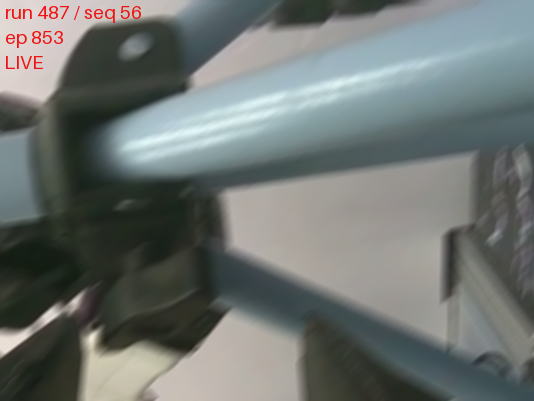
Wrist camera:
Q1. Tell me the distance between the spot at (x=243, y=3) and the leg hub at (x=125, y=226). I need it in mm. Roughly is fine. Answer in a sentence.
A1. Between the spot at (x=243, y=3) and the leg hub at (x=125, y=226), the distance is 65 millimetres.

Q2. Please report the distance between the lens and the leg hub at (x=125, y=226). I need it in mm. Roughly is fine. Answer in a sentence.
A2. As far as I can tell, the leg hub at (x=125, y=226) is 117 millimetres from the camera.

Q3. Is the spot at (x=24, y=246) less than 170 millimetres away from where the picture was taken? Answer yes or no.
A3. no

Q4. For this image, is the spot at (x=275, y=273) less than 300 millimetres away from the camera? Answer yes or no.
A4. yes

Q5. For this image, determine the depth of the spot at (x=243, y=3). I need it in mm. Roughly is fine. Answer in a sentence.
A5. The camera sees the spot at (x=243, y=3) at a depth of 154 millimetres.

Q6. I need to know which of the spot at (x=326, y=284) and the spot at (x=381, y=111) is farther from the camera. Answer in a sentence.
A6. Of the pair the spot at (x=326, y=284) and the spot at (x=381, y=111), the one farther out is the spot at (x=326, y=284).

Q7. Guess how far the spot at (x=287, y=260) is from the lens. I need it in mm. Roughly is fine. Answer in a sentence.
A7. The estimated depth of the spot at (x=287, y=260) from the camera is 779 millimetres.

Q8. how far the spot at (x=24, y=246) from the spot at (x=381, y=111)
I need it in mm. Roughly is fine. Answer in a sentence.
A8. Taking depth into account, the spot at (x=24, y=246) and the spot at (x=381, y=111) are 245 millimetres apart.

